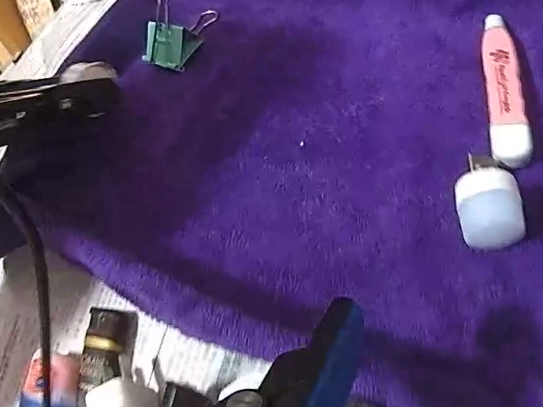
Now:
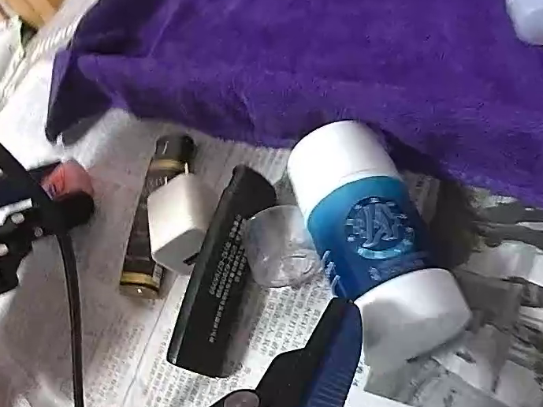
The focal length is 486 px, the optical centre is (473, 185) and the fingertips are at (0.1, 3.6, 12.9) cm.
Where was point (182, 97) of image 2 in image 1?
[107, 279]
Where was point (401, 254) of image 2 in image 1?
out of view
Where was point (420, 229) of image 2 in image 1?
out of view
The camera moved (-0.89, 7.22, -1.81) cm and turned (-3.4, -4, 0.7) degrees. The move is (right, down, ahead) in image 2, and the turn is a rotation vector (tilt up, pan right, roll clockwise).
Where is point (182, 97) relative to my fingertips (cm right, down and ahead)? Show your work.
In image 1: (107, 279)
Lens distortion: too large to triangulate
Depth by eye ≈ 18.8 cm
Right of the camera ≈ -13.1 cm
Down from the camera ≈ -4.0 cm
From the fingertips = (right, down, depth) - fingertips = (-13.1, -4.0, 18.8) - (0.1, 3.6, 12.9) = (-13.2, -7.6, 5.9) cm
If I closed now, would that point be between the fingertips? no
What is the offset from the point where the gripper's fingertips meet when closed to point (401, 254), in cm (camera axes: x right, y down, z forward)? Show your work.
In image 1: out of view, so can't triangulate
Depth by eye ≈ 13.3 cm
Right of the camera = (x - centre x) * depth / focal length = (401 - 473) * 13.3 / 486 = -2.0 cm
Down from the camera = (y - centre y) * depth / focal length = (254 - 185) * 13.3 / 486 = 1.9 cm
From the fingertips = (right, down, depth) - fingertips = (-2.0, 1.9, 13.3) - (0.1, 3.6, 12.9) = (-2.1, -1.7, 0.4) cm
If I closed now, would that point be between the fingertips? maybe
